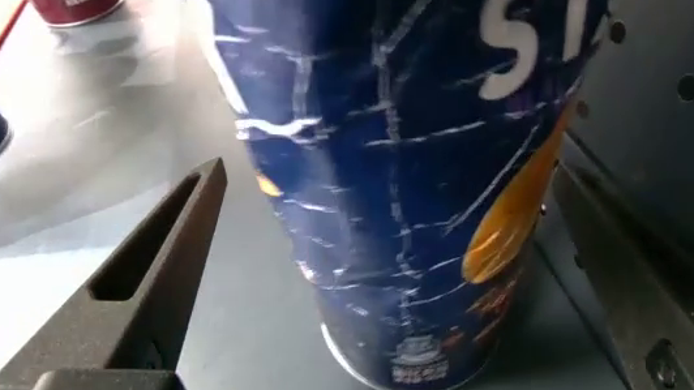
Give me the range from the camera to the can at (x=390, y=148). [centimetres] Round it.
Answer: Somewhere near 6 cm.
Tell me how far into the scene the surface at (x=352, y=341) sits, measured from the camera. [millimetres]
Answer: That's 124 mm.
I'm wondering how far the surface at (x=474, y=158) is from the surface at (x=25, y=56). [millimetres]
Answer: Just about 392 mm.
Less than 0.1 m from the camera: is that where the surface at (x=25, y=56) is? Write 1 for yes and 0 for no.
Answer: 0
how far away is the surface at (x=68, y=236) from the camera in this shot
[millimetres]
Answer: Looks like 222 mm.
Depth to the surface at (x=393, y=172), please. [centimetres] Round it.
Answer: Estimated at 7 cm.
